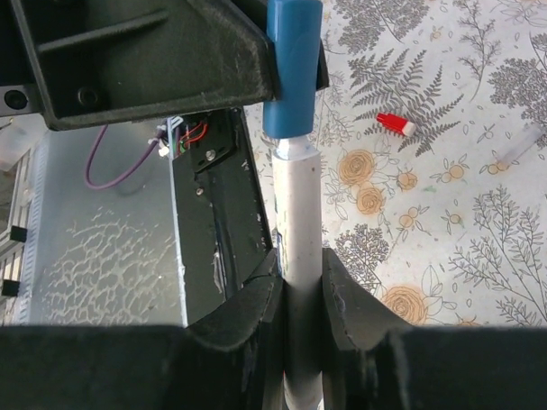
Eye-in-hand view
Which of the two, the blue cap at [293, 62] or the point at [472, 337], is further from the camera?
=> blue cap at [293, 62]
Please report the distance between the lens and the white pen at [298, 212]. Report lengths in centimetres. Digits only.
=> 9.9
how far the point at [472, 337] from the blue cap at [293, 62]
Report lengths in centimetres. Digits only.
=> 6.9
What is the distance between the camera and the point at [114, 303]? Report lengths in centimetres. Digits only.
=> 53.7
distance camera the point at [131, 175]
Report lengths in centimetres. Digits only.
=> 62.2
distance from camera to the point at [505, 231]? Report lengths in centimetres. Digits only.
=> 28.9
